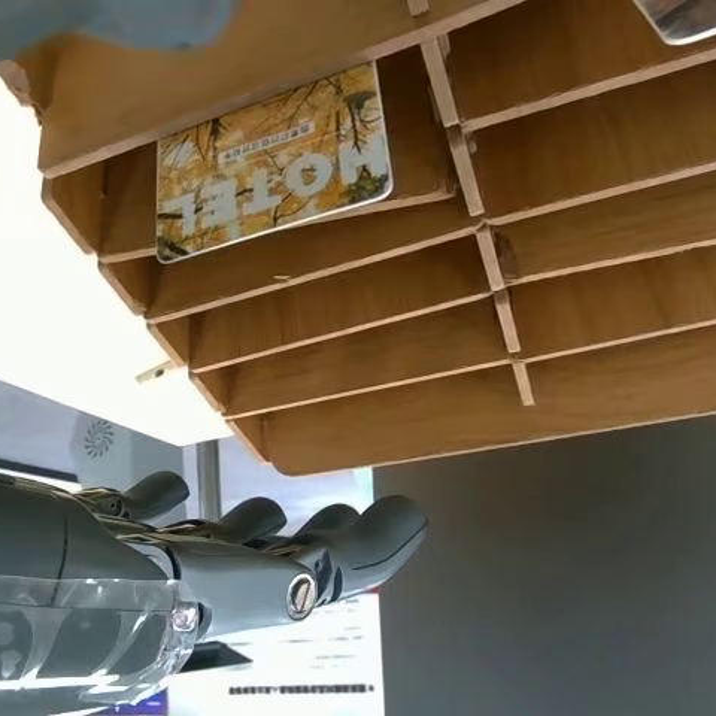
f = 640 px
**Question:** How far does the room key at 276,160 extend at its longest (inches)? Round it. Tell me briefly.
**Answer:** close to 2 inches

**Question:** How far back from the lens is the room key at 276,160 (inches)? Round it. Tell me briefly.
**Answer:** The depth is 5 inches.

